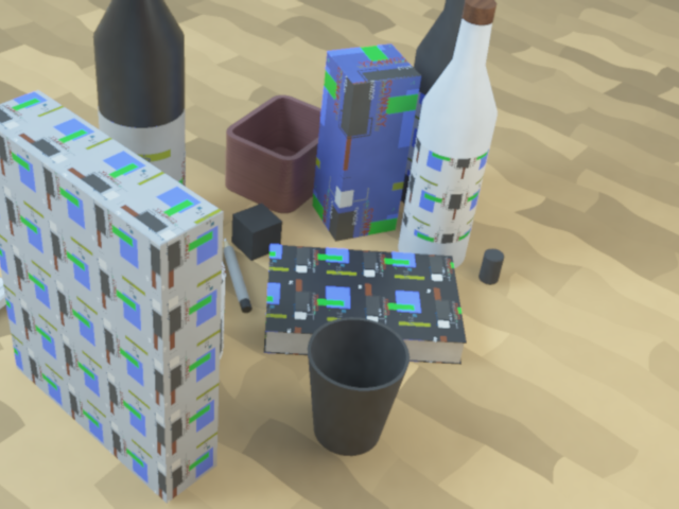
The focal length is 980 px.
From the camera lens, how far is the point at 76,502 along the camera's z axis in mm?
808

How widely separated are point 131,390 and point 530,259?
1.731ft

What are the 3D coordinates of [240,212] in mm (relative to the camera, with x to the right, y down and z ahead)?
(-108, -46, 1069)

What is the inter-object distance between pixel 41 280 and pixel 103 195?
0.497 ft

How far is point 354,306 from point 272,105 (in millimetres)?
327

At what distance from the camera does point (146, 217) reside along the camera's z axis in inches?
26.05

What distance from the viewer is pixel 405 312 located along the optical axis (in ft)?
3.225

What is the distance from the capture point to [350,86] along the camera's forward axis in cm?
98.9

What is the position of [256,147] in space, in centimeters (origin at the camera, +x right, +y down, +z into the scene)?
(-9.4, -12.0, 110.6)

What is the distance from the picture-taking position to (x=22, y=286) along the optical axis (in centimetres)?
82.3

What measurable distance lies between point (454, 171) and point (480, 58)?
118 mm

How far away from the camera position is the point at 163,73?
94.2cm

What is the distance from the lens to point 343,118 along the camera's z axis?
3.353 ft

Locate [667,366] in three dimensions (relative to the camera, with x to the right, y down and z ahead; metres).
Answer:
(0.333, 0.114, 1.003)

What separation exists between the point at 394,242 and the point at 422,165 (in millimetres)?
132

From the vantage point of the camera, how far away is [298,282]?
3.288 feet

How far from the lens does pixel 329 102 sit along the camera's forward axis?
104.9 cm
